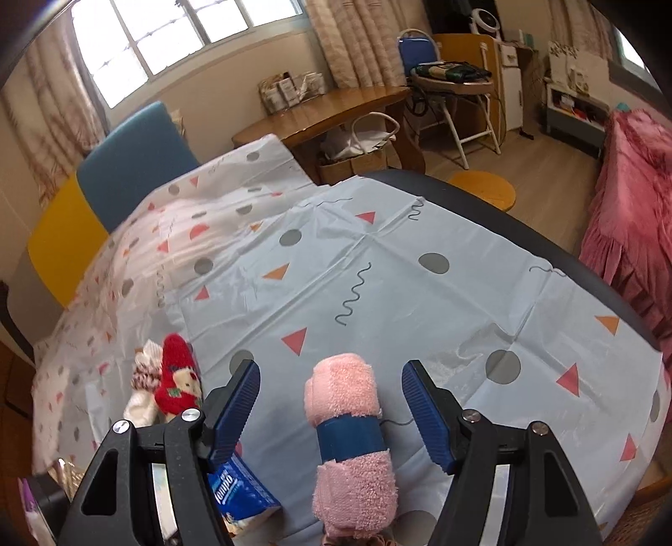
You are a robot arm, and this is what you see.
Check if the tissue pack seen at [239, 494] is closer to camera than the patterned plastic cloth seen at [378, 261]. Answer yes or no.
yes
How far away does the point at [204, 223] sit from the point where this was shot, in centimetres? No need to be exact. Tell me briefly.
The depth is 39cm.
Roughly how far is the pink towel seen at [350, 437] from the wooden desk seen at [318, 111] in the actual scene, in centimetres? No need to be exact. Tell me briefly.
Roughly 83cm.
Please report the distance between the lens and the point at [392, 223]. [centimetres] No need to be exact. Tell me briefly.
That's 28cm.
Work out which of the pink towel seen at [350, 437] and the wooden desk seen at [318, 111] is closer to the camera. Tell me briefly.
I'd say the pink towel.
